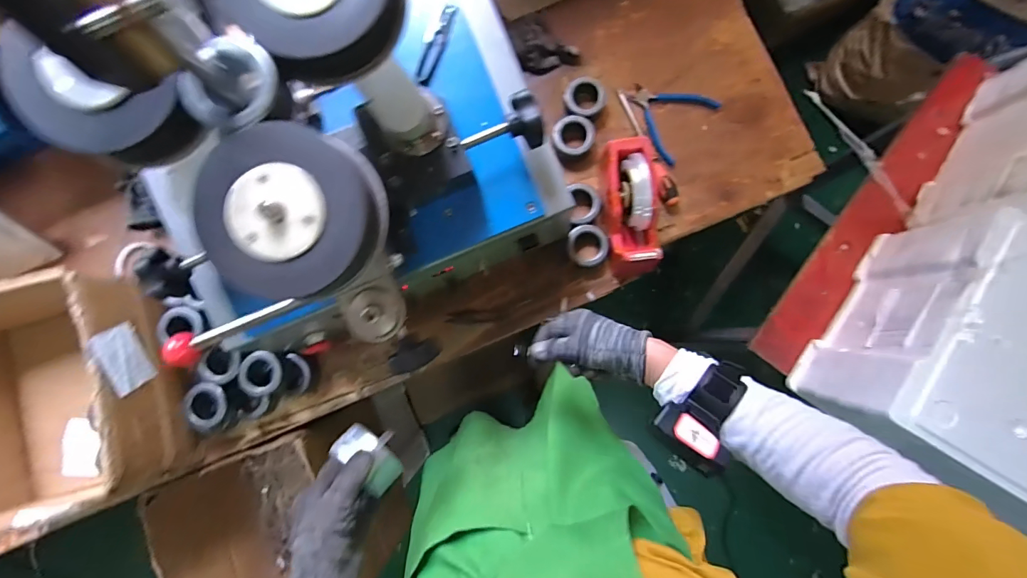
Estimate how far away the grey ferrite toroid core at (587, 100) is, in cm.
72.2
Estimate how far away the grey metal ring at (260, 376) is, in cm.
68.1
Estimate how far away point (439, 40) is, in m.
0.535
